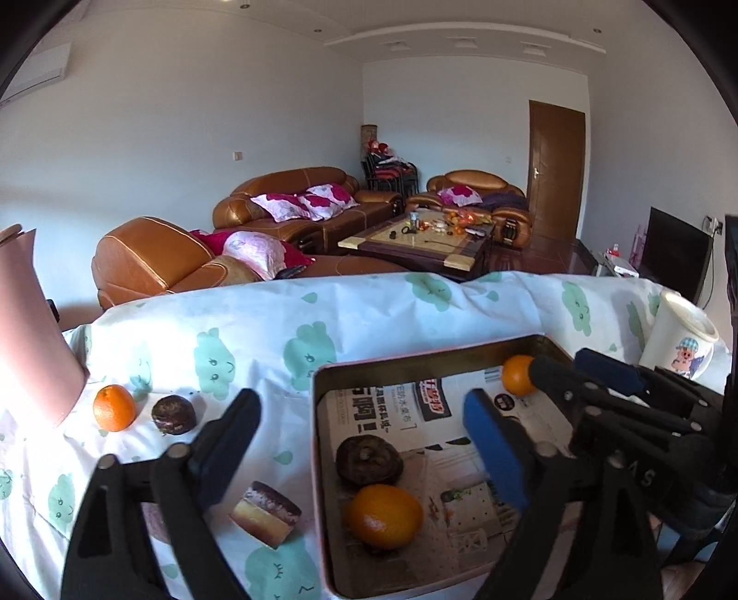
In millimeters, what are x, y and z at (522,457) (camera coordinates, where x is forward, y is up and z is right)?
(66, -42, 48)

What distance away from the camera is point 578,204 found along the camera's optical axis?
118.33 inches

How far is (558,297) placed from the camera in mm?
250

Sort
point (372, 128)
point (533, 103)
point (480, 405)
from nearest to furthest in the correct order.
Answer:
point (480, 405) → point (533, 103) → point (372, 128)

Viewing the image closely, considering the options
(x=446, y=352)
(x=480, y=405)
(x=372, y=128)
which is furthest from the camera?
(x=372, y=128)

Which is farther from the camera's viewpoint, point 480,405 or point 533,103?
point 533,103

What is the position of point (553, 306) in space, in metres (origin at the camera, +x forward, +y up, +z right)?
(0.243, 0.009, 0.200)

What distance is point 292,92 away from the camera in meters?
2.49

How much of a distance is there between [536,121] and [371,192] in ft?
9.03

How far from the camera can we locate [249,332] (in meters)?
0.23

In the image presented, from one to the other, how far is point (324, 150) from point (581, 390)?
3.94 metres

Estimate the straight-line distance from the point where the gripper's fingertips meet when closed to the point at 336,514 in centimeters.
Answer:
8.6

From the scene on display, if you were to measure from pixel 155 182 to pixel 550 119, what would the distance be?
15.731 ft

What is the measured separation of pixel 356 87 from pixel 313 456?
4.95 metres

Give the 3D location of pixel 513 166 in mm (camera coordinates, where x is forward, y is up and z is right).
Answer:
(3232, 2148, 2204)

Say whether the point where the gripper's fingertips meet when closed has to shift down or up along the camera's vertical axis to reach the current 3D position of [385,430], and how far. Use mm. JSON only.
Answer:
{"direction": "down", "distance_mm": 49}

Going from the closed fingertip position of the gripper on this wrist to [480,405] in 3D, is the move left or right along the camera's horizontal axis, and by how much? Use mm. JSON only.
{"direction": "right", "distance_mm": 46}

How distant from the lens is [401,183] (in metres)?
3.63

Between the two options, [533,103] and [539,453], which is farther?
[533,103]

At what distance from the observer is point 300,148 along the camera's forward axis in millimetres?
2926

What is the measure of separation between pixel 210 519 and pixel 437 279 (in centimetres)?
28.6

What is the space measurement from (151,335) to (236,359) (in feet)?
0.34

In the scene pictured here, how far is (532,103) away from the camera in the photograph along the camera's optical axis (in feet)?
8.54

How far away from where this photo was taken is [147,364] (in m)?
0.23

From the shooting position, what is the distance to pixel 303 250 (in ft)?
6.80

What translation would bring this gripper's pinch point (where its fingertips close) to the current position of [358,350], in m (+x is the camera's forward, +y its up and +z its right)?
(0.102, 0.006, -0.001)
